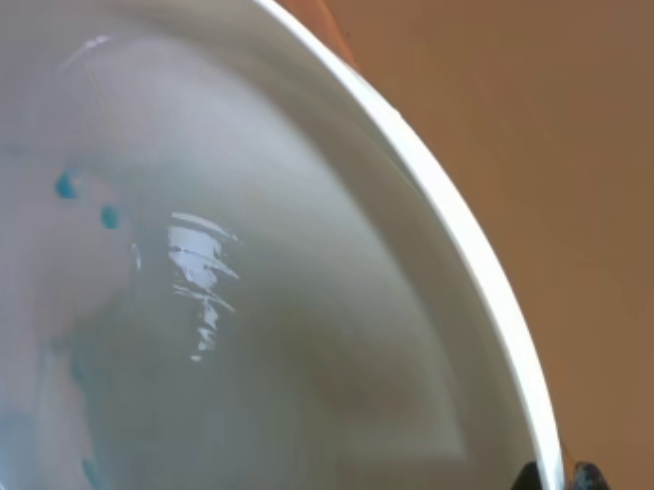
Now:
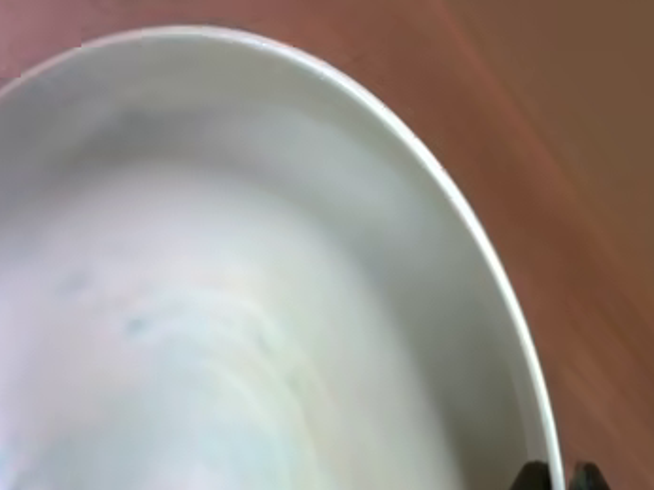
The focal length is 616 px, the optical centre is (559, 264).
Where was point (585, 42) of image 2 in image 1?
[473, 75]
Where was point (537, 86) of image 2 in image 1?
[418, 104]
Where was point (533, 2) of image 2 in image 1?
[430, 25]
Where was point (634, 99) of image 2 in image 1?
[510, 138]
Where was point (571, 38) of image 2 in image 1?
[461, 68]
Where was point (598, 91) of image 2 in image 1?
[477, 124]
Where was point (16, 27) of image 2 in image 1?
out of view
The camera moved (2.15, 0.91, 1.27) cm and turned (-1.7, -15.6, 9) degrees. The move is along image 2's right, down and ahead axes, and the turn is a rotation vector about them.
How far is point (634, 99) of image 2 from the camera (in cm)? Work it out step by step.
Same point in image 1: (510, 138)
Lens distortion: small
Without the rotation = (510, 138) rotated by (1.7, 15.6, -9) degrees = (658, 113)
Parallax in x = 658 - 634 = 24 px
Pixels from centre = 658 - 559 = 99 px
Depth = (focal length * move right - pixels from centre * move ahead) / parallax = (616 * 2.15 - 99 * 1.27) / 24 = (1324.4 - 125.73) / 24 = 1198.67 / 24 = 49.9 cm
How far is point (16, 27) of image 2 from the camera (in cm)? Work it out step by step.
Same point in image 1: out of view, so can't triangulate
Depth by eye ≈ 29.2 cm
